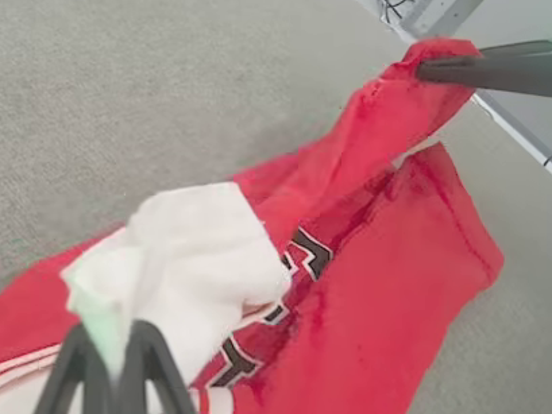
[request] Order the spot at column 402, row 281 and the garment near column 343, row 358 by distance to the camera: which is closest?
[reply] The garment near column 343, row 358.
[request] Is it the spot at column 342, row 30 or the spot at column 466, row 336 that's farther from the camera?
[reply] The spot at column 342, row 30.
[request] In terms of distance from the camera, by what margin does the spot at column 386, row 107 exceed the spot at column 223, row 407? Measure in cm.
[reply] 13.5 centimetres.
